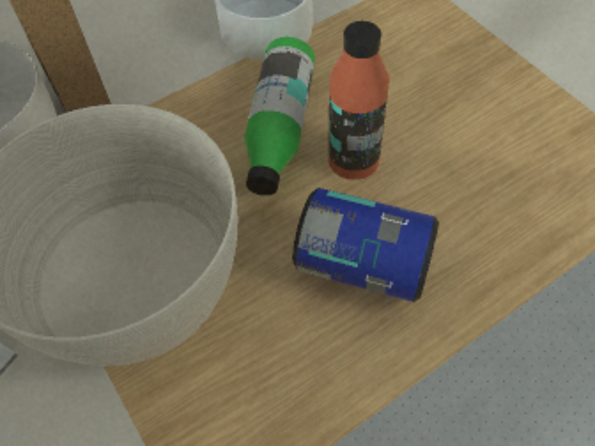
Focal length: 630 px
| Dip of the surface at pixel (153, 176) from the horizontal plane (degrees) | 73 |
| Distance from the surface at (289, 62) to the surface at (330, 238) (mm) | 218 |
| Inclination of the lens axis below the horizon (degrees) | 58 |
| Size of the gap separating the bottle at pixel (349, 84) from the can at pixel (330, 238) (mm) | 50 |
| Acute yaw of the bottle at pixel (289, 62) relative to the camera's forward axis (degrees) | 11 |
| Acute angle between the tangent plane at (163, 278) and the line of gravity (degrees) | 90 |
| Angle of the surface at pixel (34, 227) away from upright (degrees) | 17 |
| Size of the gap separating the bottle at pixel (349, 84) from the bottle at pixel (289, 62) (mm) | 28 |
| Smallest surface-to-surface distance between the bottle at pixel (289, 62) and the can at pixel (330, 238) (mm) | 40 |
